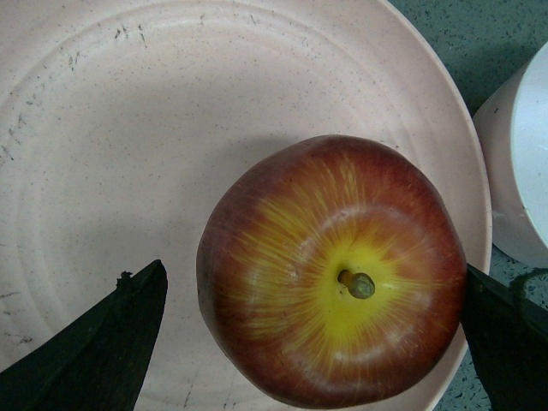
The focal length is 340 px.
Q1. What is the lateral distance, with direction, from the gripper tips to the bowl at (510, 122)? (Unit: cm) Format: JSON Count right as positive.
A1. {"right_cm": 8.2}

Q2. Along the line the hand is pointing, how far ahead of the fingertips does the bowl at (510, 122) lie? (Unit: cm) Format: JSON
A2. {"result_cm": 5.1}

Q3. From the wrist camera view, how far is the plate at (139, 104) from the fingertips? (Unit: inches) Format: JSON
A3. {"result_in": 4.2}

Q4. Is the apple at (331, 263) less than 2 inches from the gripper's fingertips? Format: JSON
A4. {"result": true}

